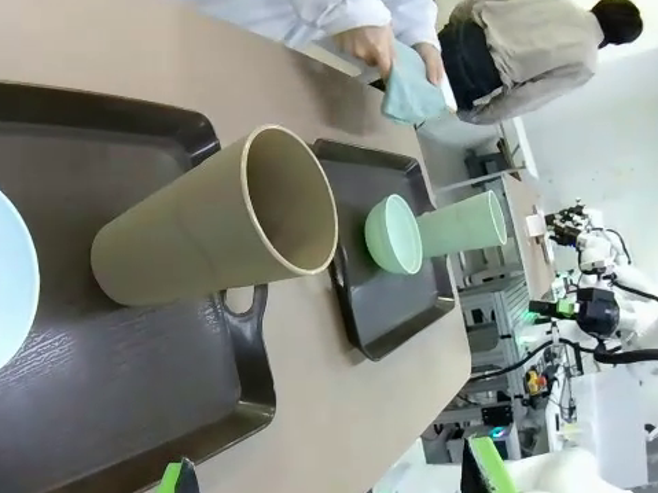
Q: How much farther from the viewer is the surface at x=51, y=253 than the surface at x=212, y=219? Use cm. No need to be exact.
A: Depth difference is 5 centimetres.
Q: Quick one: depth of the surface at x=153, y=471? Use cm. No need to be exact.
A: 34 centimetres, roughly.
Q: I'd like to know which is nearer the camera: the surface at x=285, y=317 or the surface at x=250, y=344.
A: The surface at x=250, y=344.
Q: Estimate the camera's range to the surface at x=76, y=250. Use cm. No need to be exact.
A: Roughly 34 centimetres.
Q: Find the depth of the surface at x=197, y=41. Use cm. No need to be exact.
A: Close to 55 centimetres.
